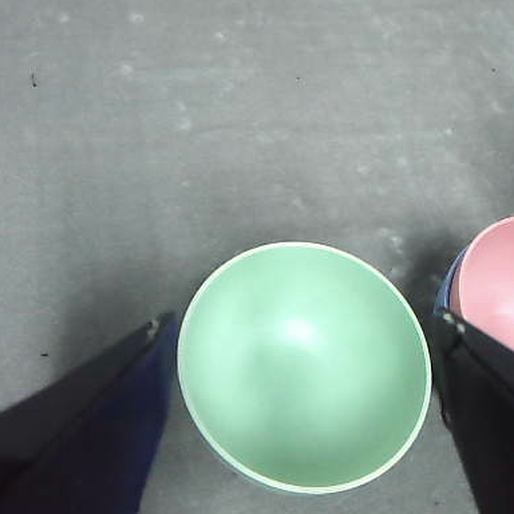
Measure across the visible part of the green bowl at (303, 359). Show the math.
Real span ≈ 14.9 cm
Edge pixels: (304, 242), (304, 491)
Span in the image = 491 − 242 = 249 px
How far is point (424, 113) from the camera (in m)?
0.610
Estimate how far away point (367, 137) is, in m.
0.572
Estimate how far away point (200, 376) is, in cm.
35.4
